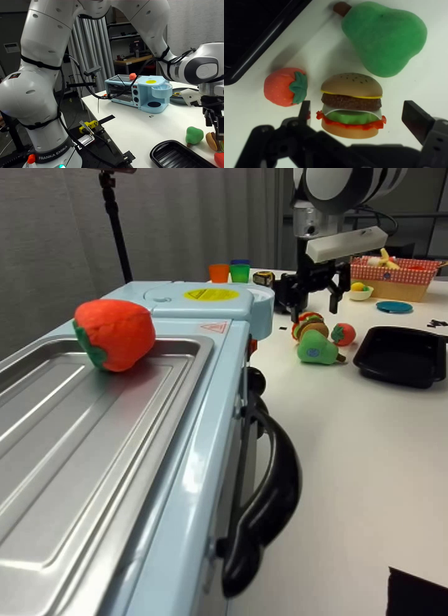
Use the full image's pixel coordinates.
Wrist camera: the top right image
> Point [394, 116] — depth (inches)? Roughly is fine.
10 in
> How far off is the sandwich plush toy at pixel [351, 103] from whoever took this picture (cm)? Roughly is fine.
16 cm
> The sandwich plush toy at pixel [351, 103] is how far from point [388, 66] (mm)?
45 mm
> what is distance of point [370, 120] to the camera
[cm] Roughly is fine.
16 cm
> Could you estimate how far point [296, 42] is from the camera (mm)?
209 mm
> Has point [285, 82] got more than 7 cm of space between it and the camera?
Yes
